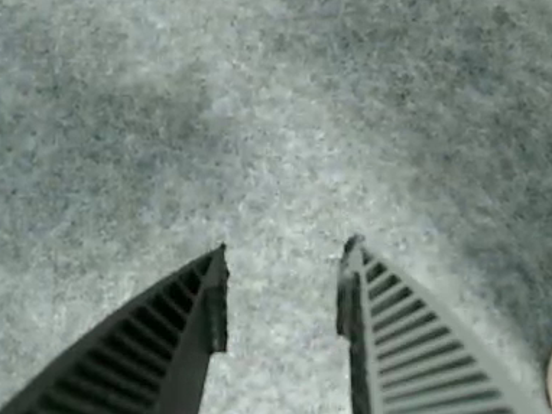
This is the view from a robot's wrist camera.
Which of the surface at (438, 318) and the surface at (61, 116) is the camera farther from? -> The surface at (61, 116).
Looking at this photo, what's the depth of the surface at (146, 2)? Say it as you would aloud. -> Eighteen centimetres.
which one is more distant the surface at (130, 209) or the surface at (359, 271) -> The surface at (130, 209).
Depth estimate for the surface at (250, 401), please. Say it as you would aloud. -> Seventeen centimetres.
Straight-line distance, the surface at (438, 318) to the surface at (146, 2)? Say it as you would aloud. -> Twelve centimetres.
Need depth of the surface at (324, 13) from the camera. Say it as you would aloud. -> Eighteen centimetres.
